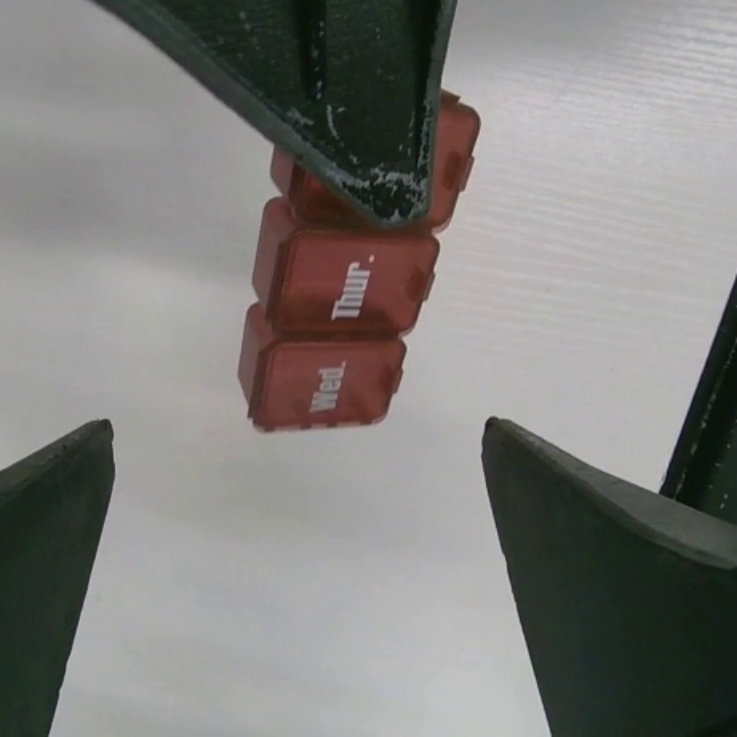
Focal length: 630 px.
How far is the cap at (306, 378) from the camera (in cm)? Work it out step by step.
Physical size: about 4.1 cm
Opposite edges: (240, 362), (390, 399)
Size in the image = sqrt((390 - 240)^2 + (399 - 362)^2) = 154 px
Distance from the camera = focal length * physical size / size in the image = 630 * 4.1 / 154 = 16.8 cm
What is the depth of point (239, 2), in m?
0.10
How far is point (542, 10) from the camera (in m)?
0.27
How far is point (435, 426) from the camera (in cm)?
32.3
